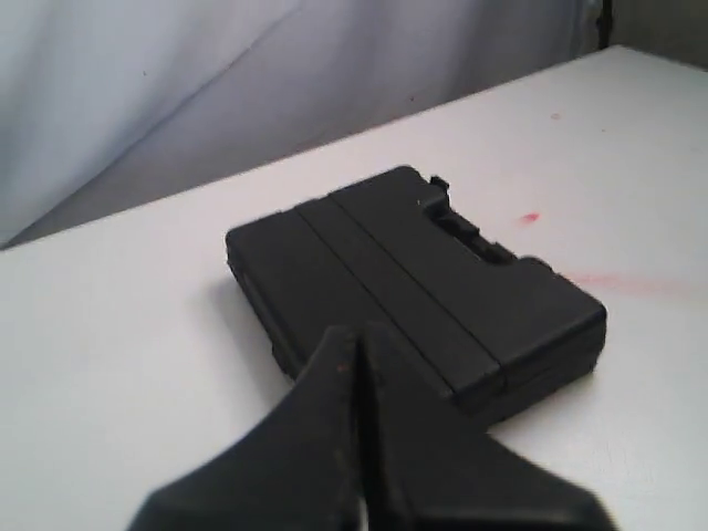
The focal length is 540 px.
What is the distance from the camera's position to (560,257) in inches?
20.06

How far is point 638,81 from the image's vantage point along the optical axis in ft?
2.591

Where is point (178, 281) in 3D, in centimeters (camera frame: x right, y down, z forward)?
(-17.2, 4.0, 54.3)

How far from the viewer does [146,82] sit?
815 mm

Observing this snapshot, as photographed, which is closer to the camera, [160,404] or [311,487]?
[311,487]

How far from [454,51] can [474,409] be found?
0.847 m

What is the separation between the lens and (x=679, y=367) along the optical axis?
40.0 cm

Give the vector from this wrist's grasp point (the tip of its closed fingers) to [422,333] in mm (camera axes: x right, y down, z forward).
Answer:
(46, 32, 253)

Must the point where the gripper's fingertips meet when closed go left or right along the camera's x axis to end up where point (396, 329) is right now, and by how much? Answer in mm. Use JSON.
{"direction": "right", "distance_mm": 29}

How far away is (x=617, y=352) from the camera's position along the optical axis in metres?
0.418

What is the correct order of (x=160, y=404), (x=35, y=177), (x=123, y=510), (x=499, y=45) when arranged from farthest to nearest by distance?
(x=499, y=45) > (x=35, y=177) > (x=160, y=404) > (x=123, y=510)

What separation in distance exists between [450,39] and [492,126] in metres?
0.375

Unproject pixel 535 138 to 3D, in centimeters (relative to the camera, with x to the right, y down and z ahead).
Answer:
(23.1, -12.8, 68.7)

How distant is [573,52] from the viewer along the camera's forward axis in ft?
3.843

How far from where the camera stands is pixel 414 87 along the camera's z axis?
3.441ft

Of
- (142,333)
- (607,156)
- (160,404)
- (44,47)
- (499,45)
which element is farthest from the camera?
(499,45)

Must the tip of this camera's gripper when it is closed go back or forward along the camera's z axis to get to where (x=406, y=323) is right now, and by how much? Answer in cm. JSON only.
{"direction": "forward", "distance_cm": 26.1}

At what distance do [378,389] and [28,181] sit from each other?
0.873 meters

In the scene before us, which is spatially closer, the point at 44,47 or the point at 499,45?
the point at 44,47

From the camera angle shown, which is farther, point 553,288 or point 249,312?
point 249,312

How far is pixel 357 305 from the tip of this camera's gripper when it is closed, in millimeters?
280

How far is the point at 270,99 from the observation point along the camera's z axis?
925mm

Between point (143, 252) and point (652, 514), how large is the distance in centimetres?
50.4

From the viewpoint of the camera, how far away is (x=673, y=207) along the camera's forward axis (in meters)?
0.551

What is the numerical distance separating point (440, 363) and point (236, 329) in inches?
8.11

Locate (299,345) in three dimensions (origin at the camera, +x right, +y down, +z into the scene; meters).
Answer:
(-0.037, 0.073, 0.378)

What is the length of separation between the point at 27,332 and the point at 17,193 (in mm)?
387
